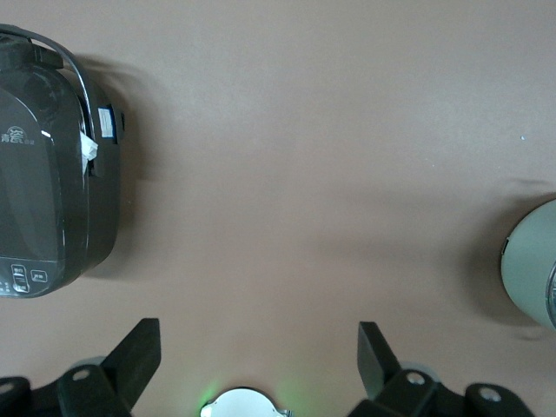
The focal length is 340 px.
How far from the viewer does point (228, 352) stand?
0.70m

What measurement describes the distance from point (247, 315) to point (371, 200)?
0.34 meters

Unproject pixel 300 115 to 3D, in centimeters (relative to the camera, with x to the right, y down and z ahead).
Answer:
(3.4, -17.2, 59.7)

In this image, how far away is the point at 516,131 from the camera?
1.928ft

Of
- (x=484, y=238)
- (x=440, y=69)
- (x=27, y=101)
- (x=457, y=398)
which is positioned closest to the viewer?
(x=457, y=398)

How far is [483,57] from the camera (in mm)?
564

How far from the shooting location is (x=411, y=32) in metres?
0.56

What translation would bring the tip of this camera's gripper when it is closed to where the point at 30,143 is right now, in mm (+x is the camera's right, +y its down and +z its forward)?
(-309, -150, 262)

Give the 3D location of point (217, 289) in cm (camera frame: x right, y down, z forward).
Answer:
(-12.7, 15.5, 67.5)

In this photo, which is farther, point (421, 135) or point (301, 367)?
point (301, 367)

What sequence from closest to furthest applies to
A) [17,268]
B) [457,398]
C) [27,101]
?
1. [457,398]
2. [27,101]
3. [17,268]

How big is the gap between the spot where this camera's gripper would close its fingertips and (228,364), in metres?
0.61

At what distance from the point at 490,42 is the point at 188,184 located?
1.895ft

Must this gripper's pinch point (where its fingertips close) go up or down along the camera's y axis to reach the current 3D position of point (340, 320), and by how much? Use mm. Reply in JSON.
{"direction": "down", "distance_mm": 156}

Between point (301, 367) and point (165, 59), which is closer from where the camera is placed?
point (165, 59)

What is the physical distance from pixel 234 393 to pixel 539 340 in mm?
632

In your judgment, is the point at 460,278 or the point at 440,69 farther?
the point at 460,278

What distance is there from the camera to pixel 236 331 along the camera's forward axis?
0.69 m

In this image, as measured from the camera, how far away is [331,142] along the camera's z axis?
0.60m

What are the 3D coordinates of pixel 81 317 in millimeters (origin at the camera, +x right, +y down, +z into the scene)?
(-419, 221, 702)

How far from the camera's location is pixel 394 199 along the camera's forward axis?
0.62 m

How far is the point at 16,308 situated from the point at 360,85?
0.82 meters

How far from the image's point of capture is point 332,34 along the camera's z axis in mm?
566

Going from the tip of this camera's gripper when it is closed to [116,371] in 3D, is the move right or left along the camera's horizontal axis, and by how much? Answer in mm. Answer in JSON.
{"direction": "left", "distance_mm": 46}

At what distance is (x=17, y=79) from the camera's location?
429 millimetres

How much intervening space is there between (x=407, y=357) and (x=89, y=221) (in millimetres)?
647

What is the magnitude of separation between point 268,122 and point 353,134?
6.04 inches
